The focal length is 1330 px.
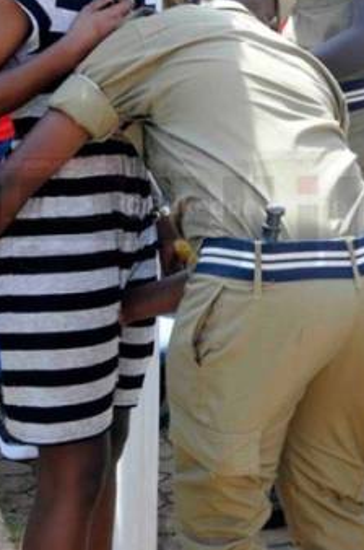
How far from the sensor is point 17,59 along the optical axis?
2254mm

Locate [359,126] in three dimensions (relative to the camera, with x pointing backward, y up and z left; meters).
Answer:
(-3.48, 0.39, -0.47)

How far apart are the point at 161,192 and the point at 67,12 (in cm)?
36

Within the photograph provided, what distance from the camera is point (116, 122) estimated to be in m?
2.18

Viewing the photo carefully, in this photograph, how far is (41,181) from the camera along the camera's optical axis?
7.25 feet

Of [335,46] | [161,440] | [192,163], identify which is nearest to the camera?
[192,163]

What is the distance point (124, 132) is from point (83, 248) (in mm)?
212

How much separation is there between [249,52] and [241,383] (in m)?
0.55

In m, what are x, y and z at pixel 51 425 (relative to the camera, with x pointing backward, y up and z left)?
(-2.37, -0.26, 0.23)

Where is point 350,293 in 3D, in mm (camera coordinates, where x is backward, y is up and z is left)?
(-2187, -31, -278)

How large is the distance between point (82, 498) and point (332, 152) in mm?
781

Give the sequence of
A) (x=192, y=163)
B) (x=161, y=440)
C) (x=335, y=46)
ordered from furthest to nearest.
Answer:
(x=161, y=440)
(x=335, y=46)
(x=192, y=163)

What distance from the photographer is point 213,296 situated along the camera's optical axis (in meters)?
2.16

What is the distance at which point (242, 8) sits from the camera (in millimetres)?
2281

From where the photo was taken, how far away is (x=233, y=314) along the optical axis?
2161 mm

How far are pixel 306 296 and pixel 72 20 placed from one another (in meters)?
0.62

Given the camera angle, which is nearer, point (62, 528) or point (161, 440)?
point (62, 528)

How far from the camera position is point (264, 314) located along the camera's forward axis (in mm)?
2153

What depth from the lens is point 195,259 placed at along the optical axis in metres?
2.23

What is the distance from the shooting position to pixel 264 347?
7.11ft

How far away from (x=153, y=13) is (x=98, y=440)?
2.55ft
